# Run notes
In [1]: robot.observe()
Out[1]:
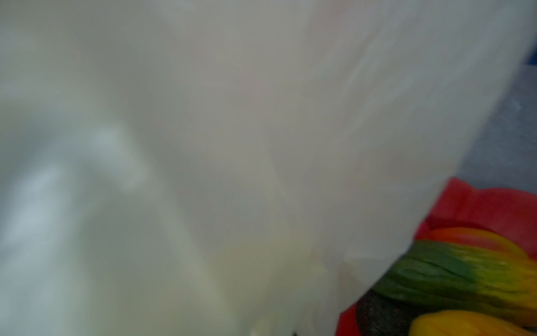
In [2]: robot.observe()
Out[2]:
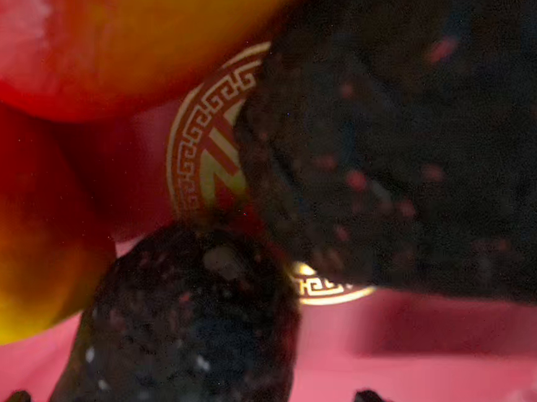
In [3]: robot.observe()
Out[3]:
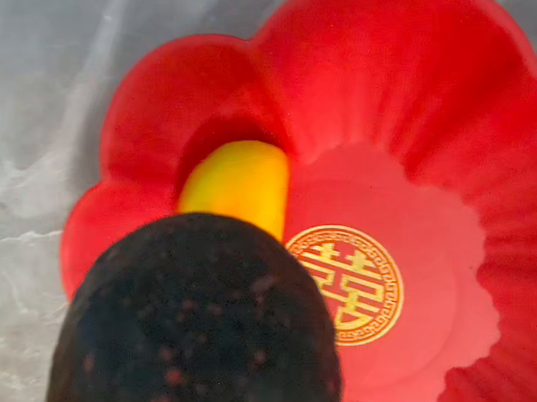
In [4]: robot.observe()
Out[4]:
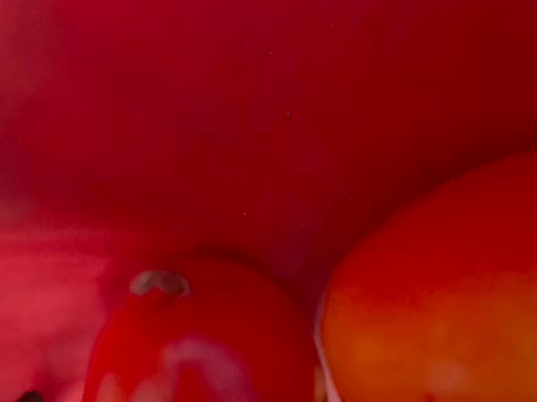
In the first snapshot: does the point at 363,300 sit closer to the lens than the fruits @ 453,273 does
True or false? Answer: false
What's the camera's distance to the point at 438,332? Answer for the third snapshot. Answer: 21.0 centimeters
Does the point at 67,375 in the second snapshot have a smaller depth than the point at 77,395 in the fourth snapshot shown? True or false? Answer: true
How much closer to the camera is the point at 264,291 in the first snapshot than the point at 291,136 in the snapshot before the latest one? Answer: 3.9 centimeters
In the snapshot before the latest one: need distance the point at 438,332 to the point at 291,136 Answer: 10.8 centimeters
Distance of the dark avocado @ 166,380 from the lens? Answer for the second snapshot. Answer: 6.5 centimeters
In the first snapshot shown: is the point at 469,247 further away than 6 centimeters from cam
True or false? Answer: true
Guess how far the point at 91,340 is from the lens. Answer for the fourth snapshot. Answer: 9.0 centimeters
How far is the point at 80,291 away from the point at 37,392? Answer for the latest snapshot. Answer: 2.4 centimeters
